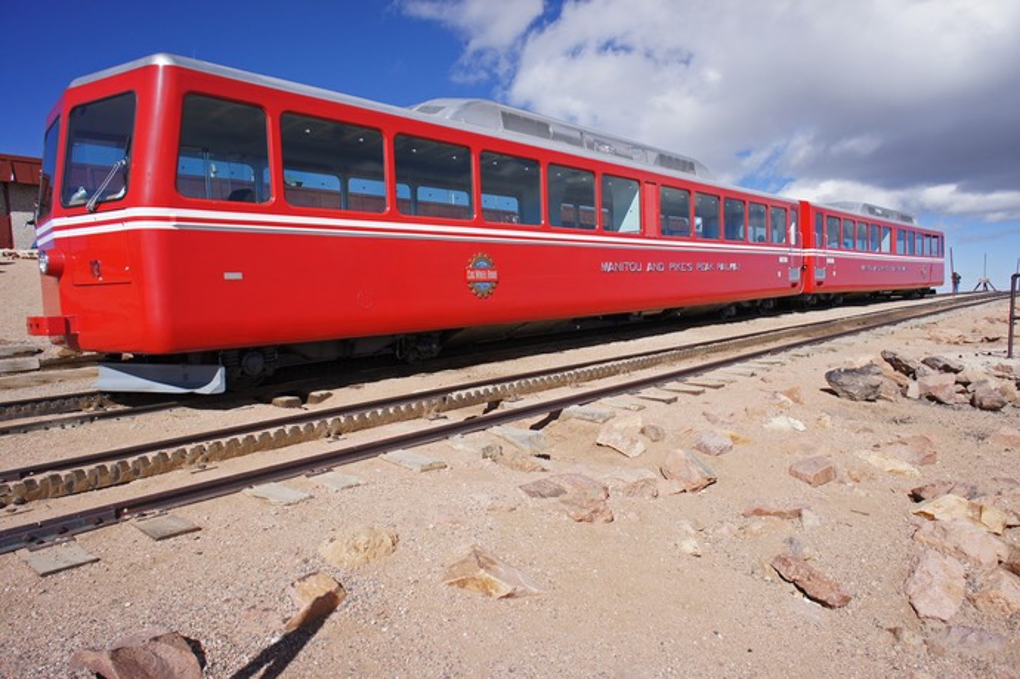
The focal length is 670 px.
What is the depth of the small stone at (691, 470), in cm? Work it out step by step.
Edges: (660, 473), (715, 473)
Real size ≈ 34.5 cm
Apparent size = 715 - 660 = 55 px
Distance from the camera = focal length × real size / apparent size = 670 × 34.5 / 55 = 420.3 cm
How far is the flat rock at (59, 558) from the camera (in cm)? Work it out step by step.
Edges: (30, 569), (93, 553)
Real size ≈ 28.7 cm
Apparent size = √((93 - 30)² + (569 - 553)²) = 65 px
Distance from the camera = focal length × real size / apparent size = 670 × 28.7 / 65 = 295.8 cm
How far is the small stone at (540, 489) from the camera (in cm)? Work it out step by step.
Edges: (521, 490), (563, 487)
Real size ≈ 24.0 cm
Apparent size = √((563 - 521)² + (490 - 487)²) = 42 px
Distance from the camera = focal length × real size / apparent size = 670 × 24.0 / 42 = 382.9 cm
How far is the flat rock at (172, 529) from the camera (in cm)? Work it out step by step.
Edges: (134, 523), (201, 529)
Real size ≈ 33.7 cm
Apparent size = √((201 - 134)² + (529 - 523)²) = 67 px
Distance from the camera = focal length × real size / apparent size = 670 × 33.7 / 67 = 337.0 cm
